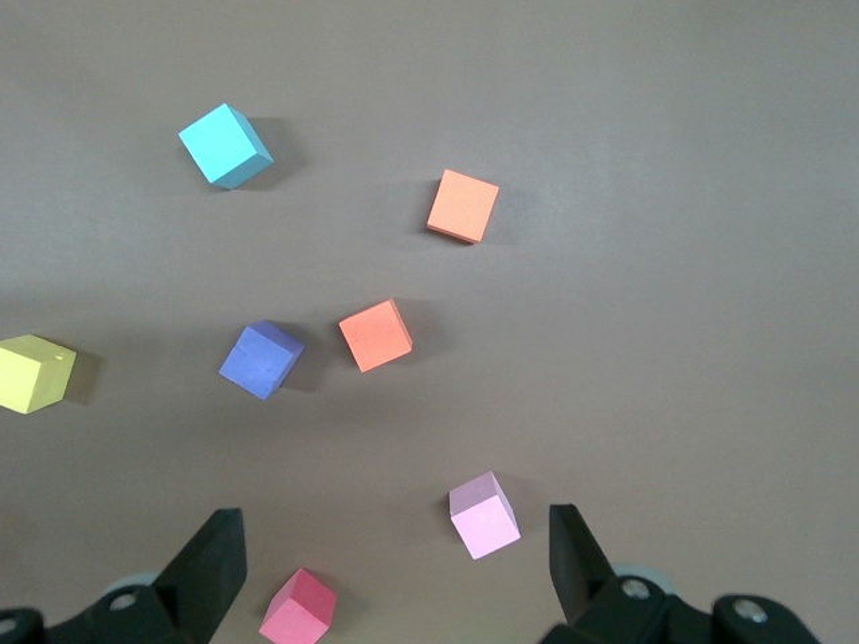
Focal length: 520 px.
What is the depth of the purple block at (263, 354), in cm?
56.5
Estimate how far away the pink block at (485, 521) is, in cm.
58.5
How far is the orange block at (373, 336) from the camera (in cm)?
56.6
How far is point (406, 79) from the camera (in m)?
0.578
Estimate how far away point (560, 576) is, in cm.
13.6
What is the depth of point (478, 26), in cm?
57.1
